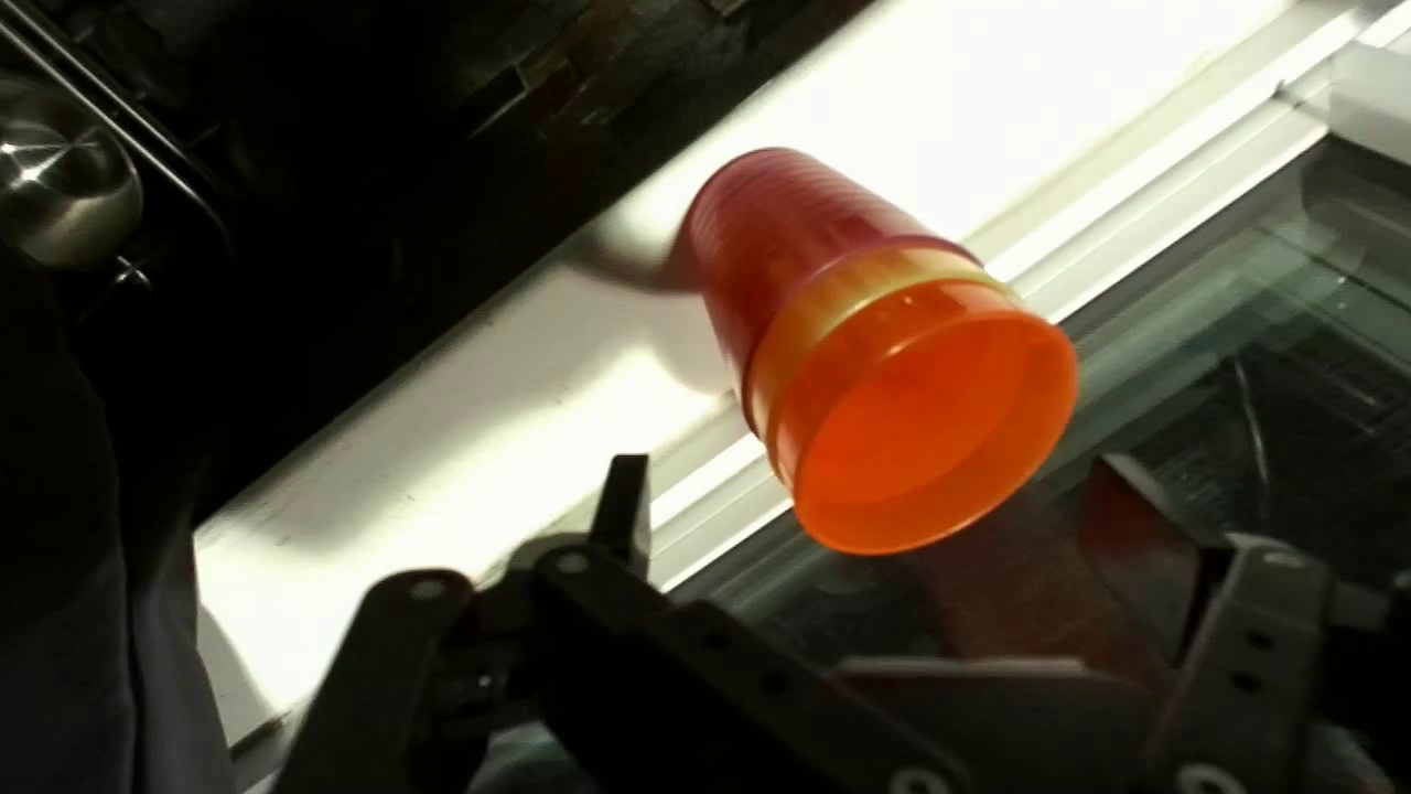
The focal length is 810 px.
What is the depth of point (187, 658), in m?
0.280
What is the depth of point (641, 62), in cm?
38.4
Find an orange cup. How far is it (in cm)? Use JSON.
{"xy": [908, 378], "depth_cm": 18.2}
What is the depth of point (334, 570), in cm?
32.4
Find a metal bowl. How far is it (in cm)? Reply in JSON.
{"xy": [71, 189], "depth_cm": 37.6}
